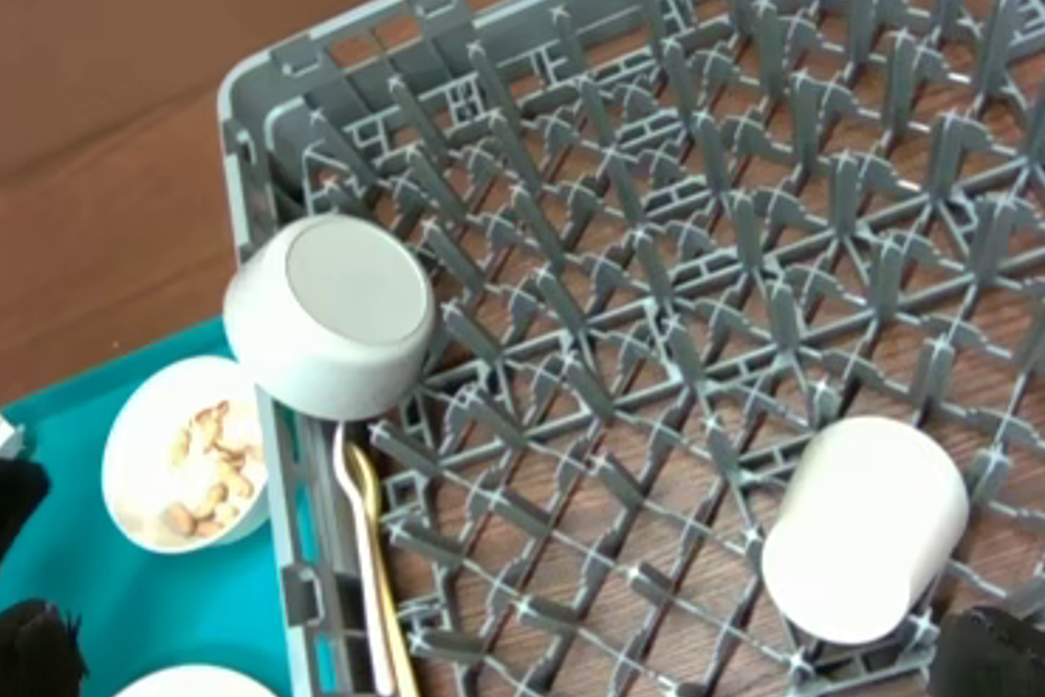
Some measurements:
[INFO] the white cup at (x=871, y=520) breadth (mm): 65
